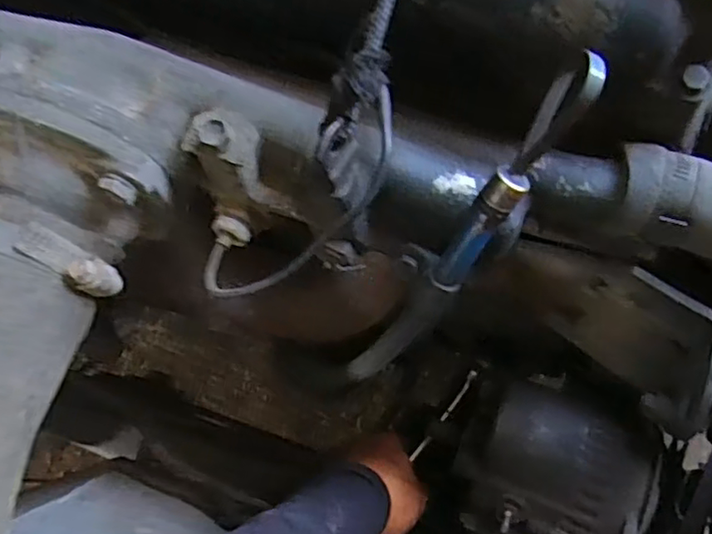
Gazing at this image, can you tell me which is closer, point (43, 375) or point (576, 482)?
point (43, 375)

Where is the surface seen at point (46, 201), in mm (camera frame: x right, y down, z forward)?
(-124, -25, 274)

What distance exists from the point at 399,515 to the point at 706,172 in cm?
27.7

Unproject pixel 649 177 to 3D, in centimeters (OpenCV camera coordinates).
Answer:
(12.0, -3.7, 24.5)

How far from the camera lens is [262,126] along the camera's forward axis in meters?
0.272

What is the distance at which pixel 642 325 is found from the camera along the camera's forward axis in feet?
1.252

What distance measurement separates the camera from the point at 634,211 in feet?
0.817

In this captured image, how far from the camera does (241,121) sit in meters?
0.271

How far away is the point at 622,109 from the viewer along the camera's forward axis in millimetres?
245

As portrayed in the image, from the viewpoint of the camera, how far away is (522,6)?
9.34 inches

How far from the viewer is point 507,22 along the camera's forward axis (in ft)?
0.794

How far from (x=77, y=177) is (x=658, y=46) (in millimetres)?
234

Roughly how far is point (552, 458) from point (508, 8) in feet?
0.880

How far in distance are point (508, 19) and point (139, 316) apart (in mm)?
495

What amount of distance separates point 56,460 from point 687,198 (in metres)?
0.570

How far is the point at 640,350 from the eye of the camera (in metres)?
0.381

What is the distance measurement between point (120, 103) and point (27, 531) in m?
0.256

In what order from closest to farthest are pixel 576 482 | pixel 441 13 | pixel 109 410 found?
1. pixel 441 13
2. pixel 576 482
3. pixel 109 410

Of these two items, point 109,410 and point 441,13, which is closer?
point 441,13

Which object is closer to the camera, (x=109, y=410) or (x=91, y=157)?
(x=91, y=157)

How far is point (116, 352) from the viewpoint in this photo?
624mm

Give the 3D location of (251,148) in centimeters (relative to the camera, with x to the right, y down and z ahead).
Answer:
(-4.2, -4.8, 27.2)

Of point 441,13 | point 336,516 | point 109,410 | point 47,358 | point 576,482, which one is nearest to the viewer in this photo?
point 441,13
